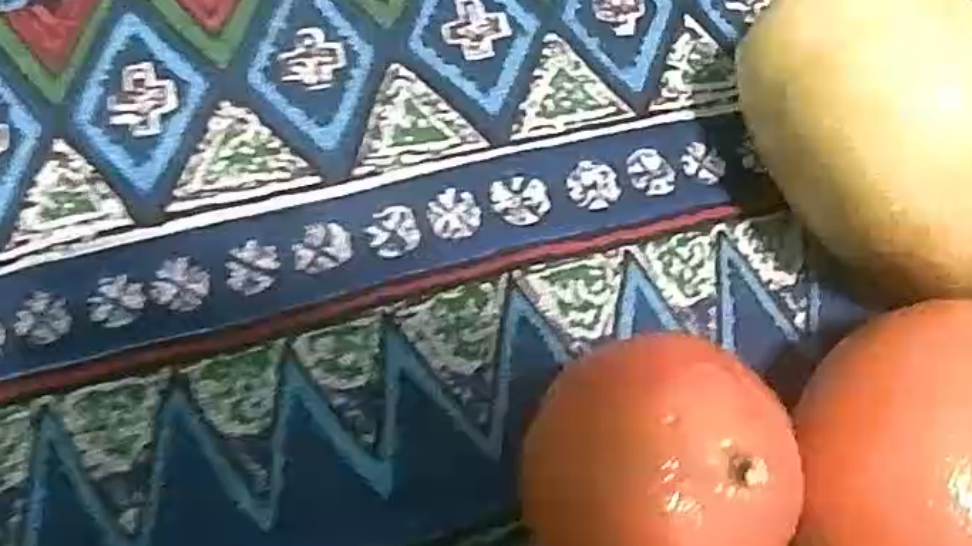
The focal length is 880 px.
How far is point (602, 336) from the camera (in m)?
0.175
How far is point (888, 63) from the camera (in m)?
0.143
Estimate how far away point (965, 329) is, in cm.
13.8
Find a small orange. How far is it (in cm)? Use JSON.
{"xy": [661, 461], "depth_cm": 12.7}
